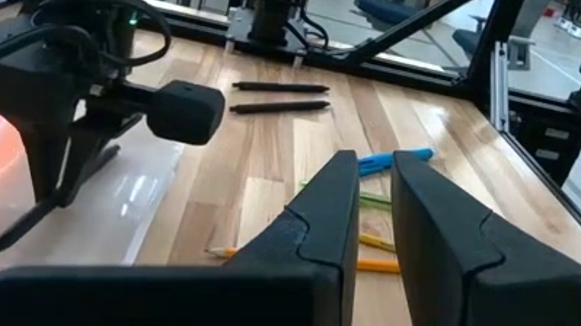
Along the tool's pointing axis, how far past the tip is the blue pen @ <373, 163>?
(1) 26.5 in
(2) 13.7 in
(2)

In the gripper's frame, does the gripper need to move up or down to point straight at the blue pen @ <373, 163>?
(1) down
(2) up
(1)

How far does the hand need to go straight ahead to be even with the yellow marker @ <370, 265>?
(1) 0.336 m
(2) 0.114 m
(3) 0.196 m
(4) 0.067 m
(3)

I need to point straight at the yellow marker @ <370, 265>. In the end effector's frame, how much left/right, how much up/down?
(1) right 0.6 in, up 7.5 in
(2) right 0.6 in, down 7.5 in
(2)

